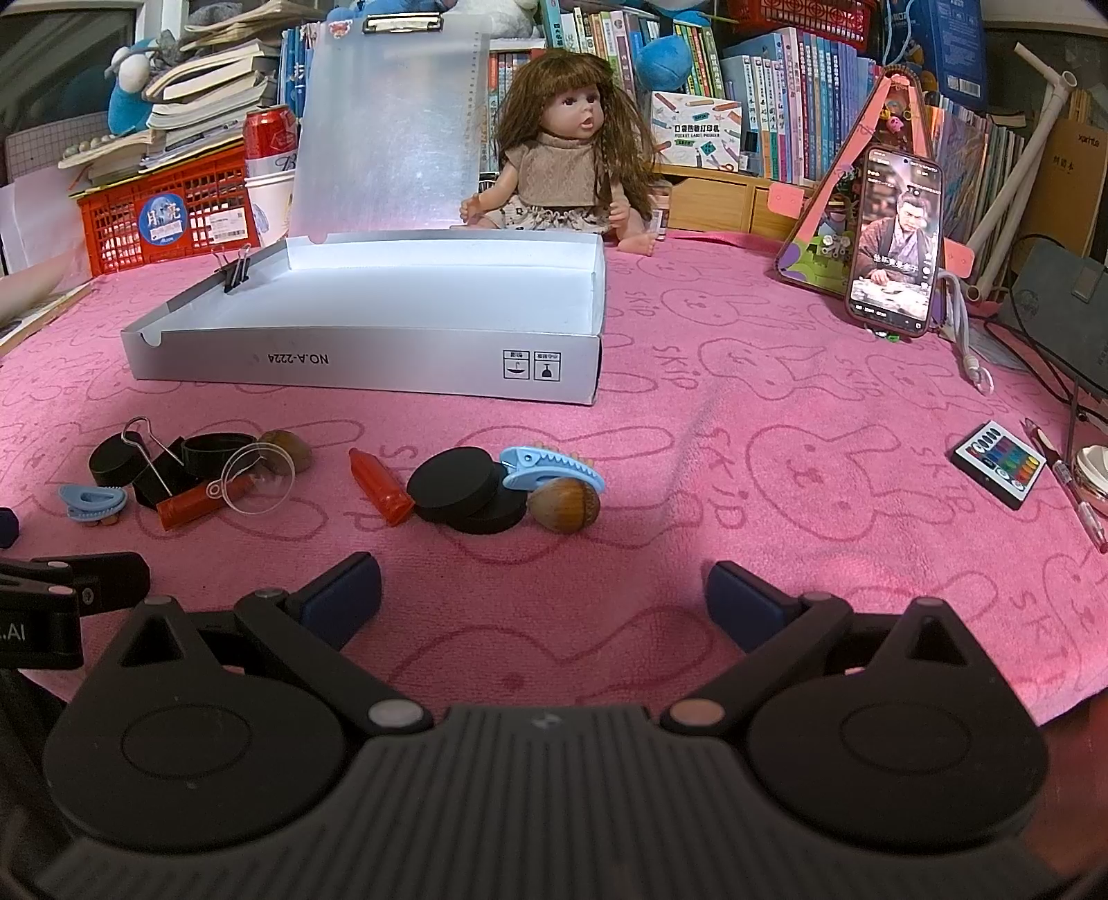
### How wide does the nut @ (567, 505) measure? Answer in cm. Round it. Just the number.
2

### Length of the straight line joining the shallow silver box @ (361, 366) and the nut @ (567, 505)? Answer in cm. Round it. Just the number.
14

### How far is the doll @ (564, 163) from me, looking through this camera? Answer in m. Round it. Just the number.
0.50

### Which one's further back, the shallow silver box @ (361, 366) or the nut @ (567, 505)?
shallow silver box

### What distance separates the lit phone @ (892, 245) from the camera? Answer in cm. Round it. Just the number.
35

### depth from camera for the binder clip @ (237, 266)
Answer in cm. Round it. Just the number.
36

